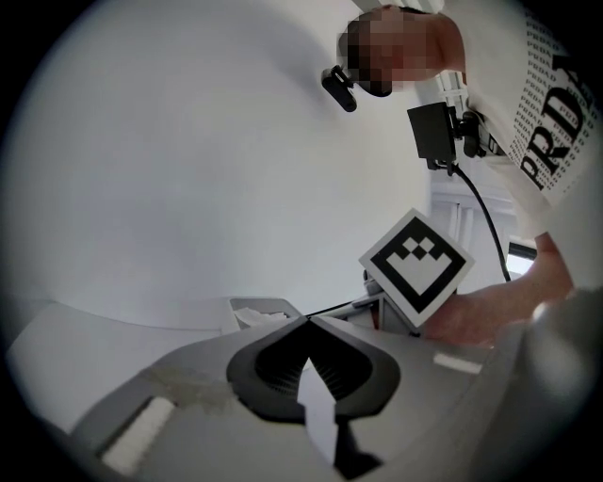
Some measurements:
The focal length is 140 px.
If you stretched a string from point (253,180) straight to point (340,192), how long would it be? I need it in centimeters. 23.1 cm
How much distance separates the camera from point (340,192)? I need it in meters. 0.369 m
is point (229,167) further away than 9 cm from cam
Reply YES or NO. YES
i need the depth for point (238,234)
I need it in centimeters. 24.4 cm
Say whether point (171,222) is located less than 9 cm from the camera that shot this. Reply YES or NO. NO
